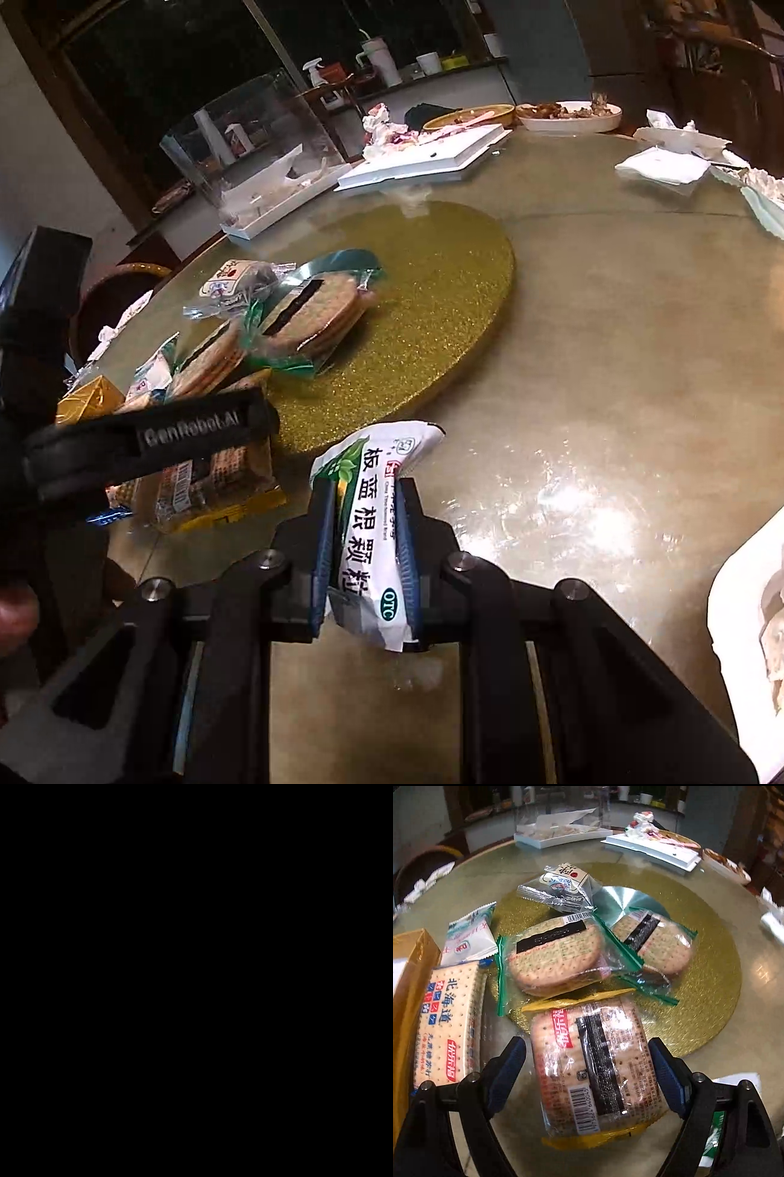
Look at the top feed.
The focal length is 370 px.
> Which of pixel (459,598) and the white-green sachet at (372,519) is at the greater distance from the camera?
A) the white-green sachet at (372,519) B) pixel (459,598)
A
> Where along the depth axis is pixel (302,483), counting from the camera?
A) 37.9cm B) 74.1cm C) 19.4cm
C
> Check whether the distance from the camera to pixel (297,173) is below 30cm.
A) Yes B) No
B
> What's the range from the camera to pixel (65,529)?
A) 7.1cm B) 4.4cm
A
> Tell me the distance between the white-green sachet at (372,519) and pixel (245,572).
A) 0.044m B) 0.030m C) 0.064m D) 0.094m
A
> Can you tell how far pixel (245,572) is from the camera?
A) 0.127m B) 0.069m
B
